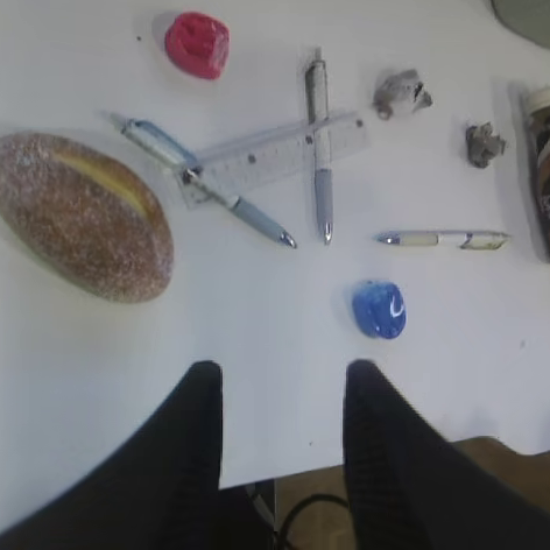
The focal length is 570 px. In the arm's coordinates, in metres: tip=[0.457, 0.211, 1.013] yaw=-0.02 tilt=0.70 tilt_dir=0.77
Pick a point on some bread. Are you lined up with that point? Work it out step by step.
Bread: pixel (70, 201)
Where the gripper would land if lowered straight down: (65, 345)
Error right in the image ≈ -0.012 m
Error up in the image ≈ 0.072 m
Image right, in the arm's axes = (cos(yaw), sin(yaw)) = (cos(-0.02), sin(-0.02)) = (1.000, -0.020)
Image up, in the arm's axes = (-sin(yaw), cos(yaw)) = (0.020, 1.000)
Move = error right × image right + error up × image up = -0.012 × (1.000, -0.020) + 0.072 × (0.020, 1.000) = (-0.011, 0.072) m
Target = tip + move = (0.457, 0.211) + (-0.011, 0.072) = (0.446, 0.283) m
Length of the move = √((-0.011)² + 0.072²) = 0.073 m
Lined up (within 0.02 m)? 0.073 ≥ 0.02, so no
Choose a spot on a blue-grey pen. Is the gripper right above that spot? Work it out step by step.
Blue-grey pen: pixel (142, 133)
Where the gripper would land if lowered straight down: (65, 345)
Error right in the image ≈ 0.038 m
Error up in the image ≈ 0.129 m
Image right, in the arm's axes = (cos(yaw), sin(yaw)) = (cos(-0.02), sin(-0.02)) = (1.000, -0.020)
Image up, in the arm's axes = (-sin(yaw), cos(yaw)) = (0.020, 1.000)
Move = error right × image right + error up × image up = 0.038 × (1.000, -0.020) + 0.129 × (0.020, 1.000) = (0.041, 0.128) m
Target = tip + move = (0.457, 0.211) + (0.041, 0.128) = (0.498, 0.339) m
Length of the move = √(0.041² + 0.128²) = 0.134 m
Lined up (within 0.02 m)? 0.134 ≥ 0.02, so no
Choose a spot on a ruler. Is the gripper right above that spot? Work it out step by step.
Ruler: pixel (256, 160)
Where the gripper would land if lowered straight down: (65, 345)
Error right in the image ≈ 0.115 m
Error up in the image ≈ 0.121 m
Image right, in the arm's axes = (cos(yaw), sin(yaw)) = (cos(-0.02), sin(-0.02)) = (1.000, -0.020)
Image up, in the arm's axes = (-sin(yaw), cos(yaw)) = (0.020, 1.000)
Move = error right × image right + error up × image up = 0.115 × (1.000, -0.020) + 0.121 × (0.020, 1.000) = (0.117, 0.119) m
Target = tip + move = (0.457, 0.211) + (0.117, 0.119) = (0.574, 0.330) m
Length of the move = √(0.117² + 0.119²) = 0.167 m
Lined up (within 0.02 m)? 0.167 ≥ 0.02, so no
